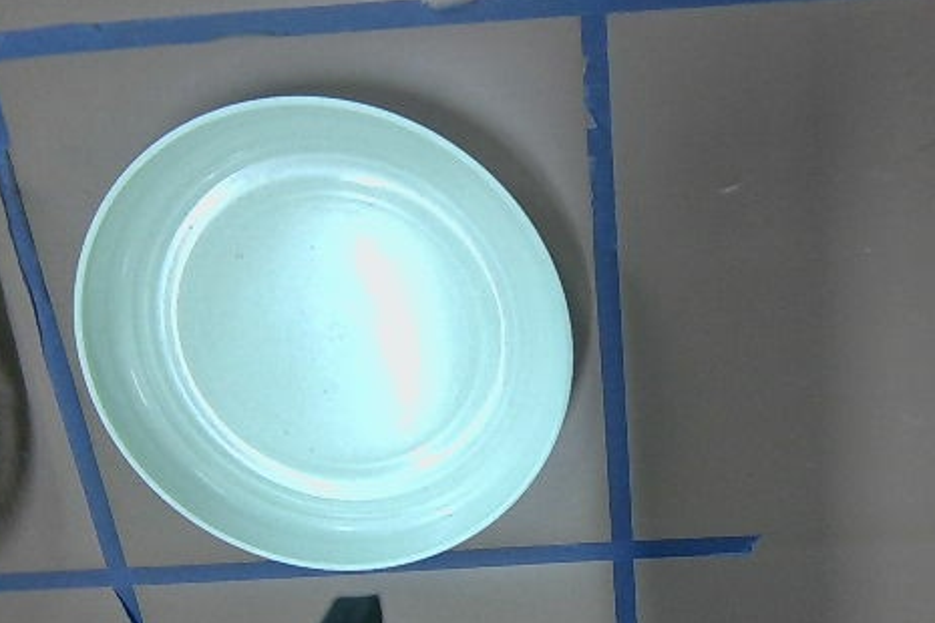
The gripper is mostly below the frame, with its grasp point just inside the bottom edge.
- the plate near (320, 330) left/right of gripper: left
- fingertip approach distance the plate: 23.6 cm
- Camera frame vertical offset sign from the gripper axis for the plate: up
